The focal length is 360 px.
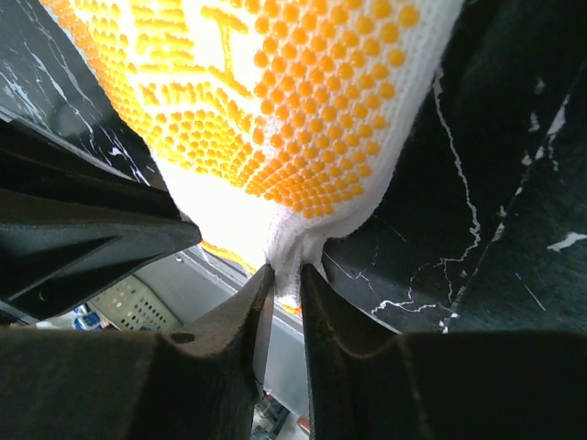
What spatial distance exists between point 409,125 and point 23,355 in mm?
70

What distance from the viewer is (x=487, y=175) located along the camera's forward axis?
0.079 meters

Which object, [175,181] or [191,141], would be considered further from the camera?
[175,181]

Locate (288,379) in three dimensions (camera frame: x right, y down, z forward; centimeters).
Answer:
(-0.7, 18.5, 42.6)

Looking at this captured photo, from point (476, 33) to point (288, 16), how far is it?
0.033m

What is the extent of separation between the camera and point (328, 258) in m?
0.153

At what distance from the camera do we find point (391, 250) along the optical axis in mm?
122

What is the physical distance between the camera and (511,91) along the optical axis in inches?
2.53

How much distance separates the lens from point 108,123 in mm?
204

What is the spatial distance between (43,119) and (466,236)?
1.076 ft

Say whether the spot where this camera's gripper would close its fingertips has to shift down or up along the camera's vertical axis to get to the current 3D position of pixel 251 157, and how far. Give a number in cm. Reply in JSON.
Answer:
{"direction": "up", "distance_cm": 3.8}

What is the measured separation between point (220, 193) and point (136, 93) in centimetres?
4.0

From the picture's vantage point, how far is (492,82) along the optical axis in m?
0.065

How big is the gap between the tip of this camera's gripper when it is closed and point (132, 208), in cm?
7.7

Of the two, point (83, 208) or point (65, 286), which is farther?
point (65, 286)

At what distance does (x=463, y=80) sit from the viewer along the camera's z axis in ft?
0.223

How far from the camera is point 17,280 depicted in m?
0.145

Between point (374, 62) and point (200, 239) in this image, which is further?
point (200, 239)

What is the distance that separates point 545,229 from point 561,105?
0.030m

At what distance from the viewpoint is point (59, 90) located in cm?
21.5

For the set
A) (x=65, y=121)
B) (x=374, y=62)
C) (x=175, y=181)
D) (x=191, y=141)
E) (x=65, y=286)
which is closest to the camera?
(x=374, y=62)

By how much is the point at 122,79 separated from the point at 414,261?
0.108 metres

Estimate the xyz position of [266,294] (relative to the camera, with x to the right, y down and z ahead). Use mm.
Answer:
(-8, 21, 109)

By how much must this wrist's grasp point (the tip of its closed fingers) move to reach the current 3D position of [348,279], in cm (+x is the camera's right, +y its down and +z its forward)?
(2.6, 0.4, 0.7)

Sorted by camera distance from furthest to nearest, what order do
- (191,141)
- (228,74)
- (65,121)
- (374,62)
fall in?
(65,121)
(191,141)
(228,74)
(374,62)

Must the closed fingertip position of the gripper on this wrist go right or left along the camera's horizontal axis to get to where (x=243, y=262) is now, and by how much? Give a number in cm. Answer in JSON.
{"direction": "left", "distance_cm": 2.0}

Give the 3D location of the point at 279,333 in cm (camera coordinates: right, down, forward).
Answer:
(-1.2, 8.7, 28.7)
